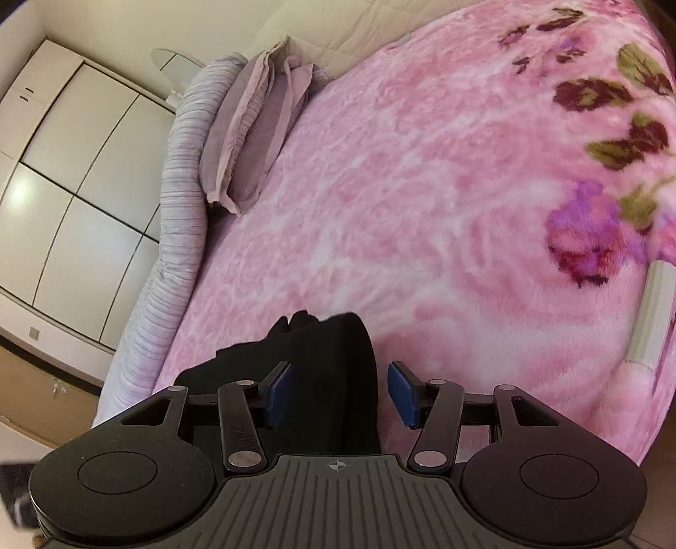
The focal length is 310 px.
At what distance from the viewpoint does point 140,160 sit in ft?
5.500

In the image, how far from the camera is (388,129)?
33.7 centimetres

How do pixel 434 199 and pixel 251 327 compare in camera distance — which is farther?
pixel 251 327

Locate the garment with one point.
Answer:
(325, 368)

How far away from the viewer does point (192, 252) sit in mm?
731

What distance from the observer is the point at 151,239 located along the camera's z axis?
1.846m

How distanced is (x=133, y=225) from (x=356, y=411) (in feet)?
7.123

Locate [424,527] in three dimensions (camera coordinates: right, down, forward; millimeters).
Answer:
(14, 37, 39)

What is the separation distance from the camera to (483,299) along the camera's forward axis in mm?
160

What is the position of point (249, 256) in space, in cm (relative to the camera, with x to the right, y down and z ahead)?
(-15.7, -6.3, 54.7)

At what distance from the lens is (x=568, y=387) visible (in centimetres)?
10.6

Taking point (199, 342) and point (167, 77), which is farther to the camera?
point (167, 77)

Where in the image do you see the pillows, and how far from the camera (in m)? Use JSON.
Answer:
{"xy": [258, 127], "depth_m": 0.676}

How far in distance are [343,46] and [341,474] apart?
766mm

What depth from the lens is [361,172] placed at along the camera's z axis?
0.347 meters

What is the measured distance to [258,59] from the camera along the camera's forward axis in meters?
0.615

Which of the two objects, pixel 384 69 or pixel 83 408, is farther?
pixel 83 408

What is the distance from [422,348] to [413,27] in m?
0.574

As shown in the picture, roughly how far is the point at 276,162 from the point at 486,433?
2.321 feet
